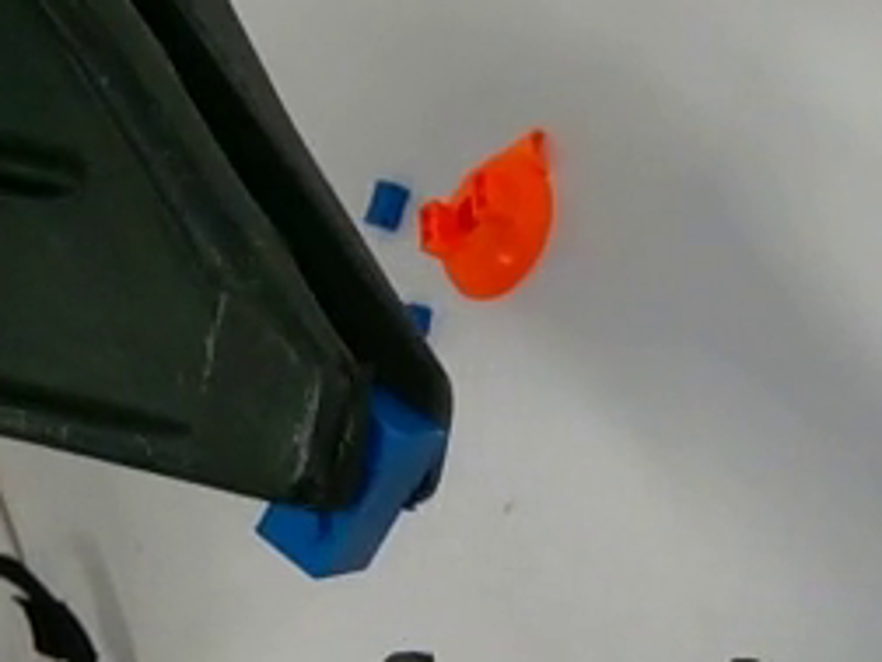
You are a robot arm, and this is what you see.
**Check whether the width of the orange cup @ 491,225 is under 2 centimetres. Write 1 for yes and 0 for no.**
0

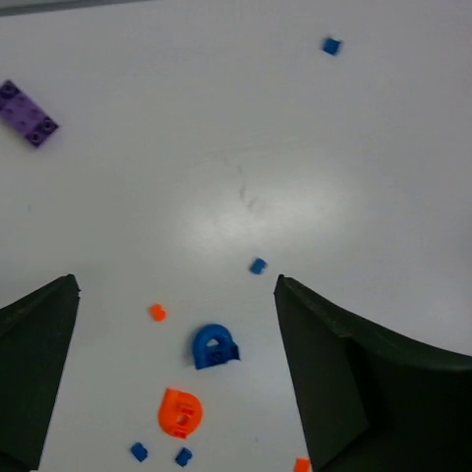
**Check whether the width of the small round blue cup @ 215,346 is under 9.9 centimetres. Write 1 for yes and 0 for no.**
1

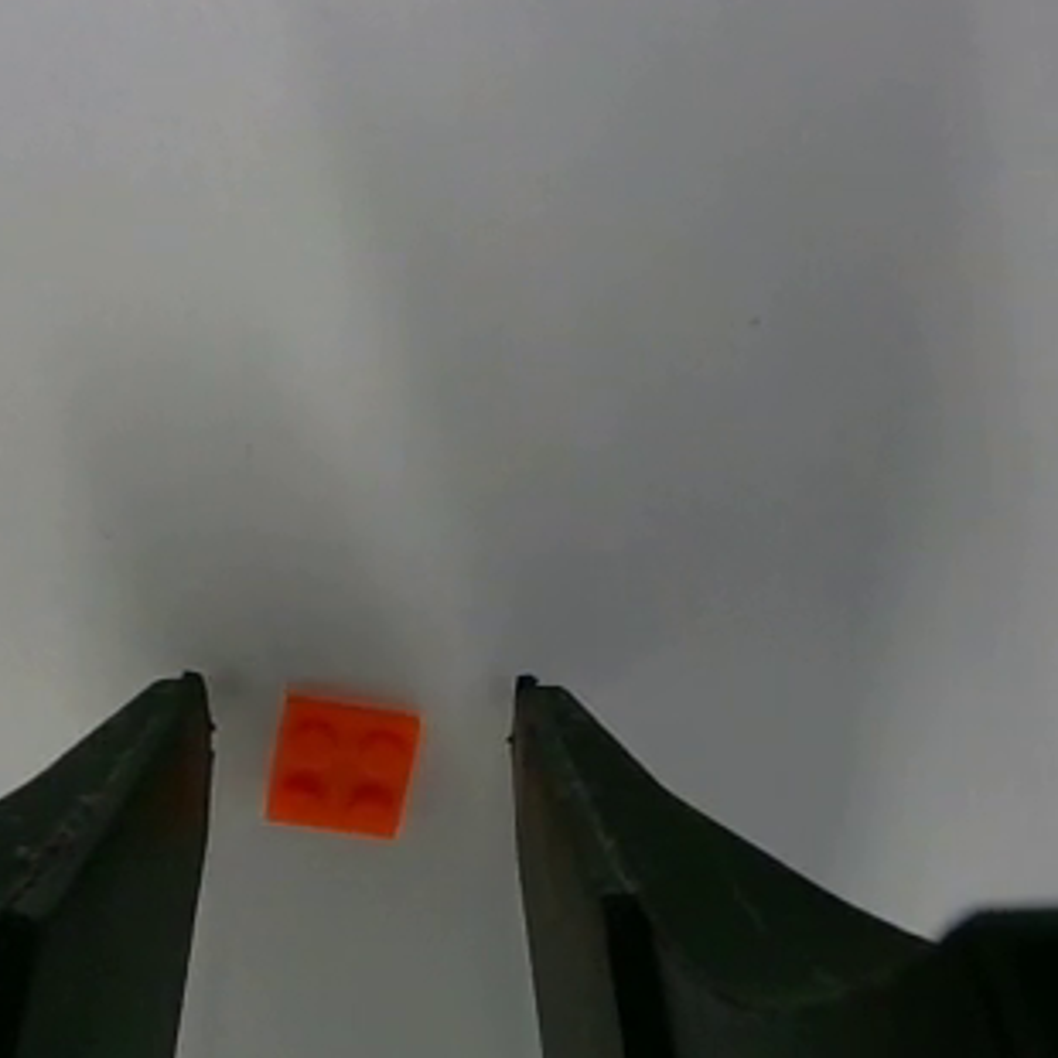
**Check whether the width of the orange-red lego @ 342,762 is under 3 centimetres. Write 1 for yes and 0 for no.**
1

